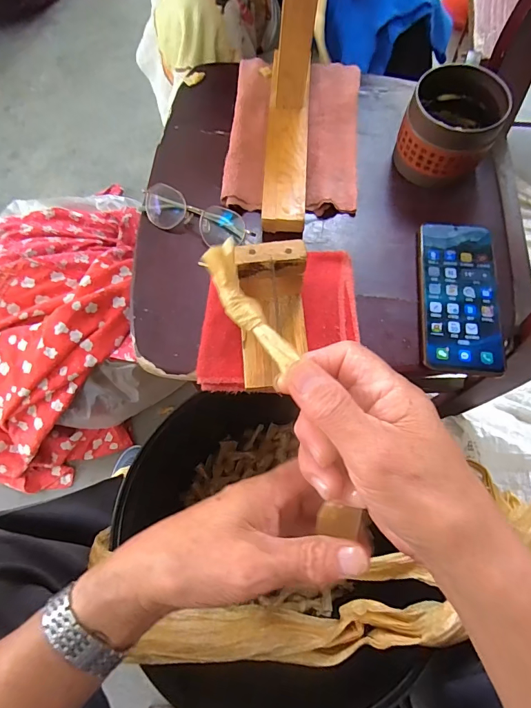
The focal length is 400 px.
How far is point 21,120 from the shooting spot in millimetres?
1134

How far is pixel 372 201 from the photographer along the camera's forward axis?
448 mm

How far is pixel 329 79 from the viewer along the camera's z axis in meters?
0.511

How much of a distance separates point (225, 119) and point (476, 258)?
34.3cm

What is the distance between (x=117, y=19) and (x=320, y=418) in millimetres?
1631

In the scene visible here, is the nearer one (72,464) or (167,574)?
(167,574)

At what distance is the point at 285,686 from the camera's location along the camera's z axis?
16.49 inches

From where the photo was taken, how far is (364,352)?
0.733 ft

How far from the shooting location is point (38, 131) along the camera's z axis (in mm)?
1112

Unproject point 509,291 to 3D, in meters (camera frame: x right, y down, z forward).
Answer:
(0.247, -0.063, 0.400)

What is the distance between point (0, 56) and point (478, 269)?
1.563m

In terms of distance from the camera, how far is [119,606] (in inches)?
8.38

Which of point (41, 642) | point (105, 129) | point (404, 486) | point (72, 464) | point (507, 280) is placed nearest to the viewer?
point (404, 486)

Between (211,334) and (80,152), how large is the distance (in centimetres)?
98.1

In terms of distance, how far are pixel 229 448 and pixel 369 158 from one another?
1.460 feet

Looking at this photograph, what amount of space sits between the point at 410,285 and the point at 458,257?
5.6 cm

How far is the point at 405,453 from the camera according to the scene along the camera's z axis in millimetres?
187

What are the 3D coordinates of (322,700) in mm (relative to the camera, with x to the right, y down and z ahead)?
(61, 369, 415)

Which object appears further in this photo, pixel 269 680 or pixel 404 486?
pixel 269 680

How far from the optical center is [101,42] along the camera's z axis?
50.33 inches

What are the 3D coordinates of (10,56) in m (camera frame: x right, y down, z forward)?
(-0.781, -0.913, 1.229)

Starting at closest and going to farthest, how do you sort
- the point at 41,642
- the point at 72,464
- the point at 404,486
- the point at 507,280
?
the point at 404,486 < the point at 41,642 < the point at 507,280 < the point at 72,464

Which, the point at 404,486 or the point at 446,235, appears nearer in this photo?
the point at 404,486
